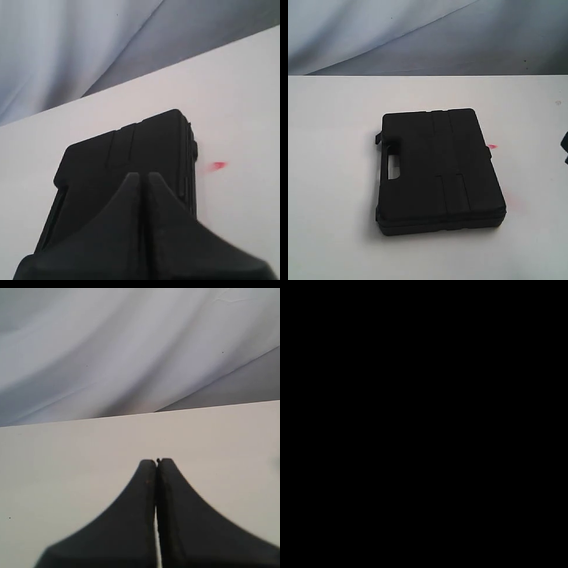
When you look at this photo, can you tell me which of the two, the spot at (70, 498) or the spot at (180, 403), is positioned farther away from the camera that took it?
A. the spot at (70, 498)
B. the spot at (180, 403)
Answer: B
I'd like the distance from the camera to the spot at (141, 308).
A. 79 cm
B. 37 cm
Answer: A
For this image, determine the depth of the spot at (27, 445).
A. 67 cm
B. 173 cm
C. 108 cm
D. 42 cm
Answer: A
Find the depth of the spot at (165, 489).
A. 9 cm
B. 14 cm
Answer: A
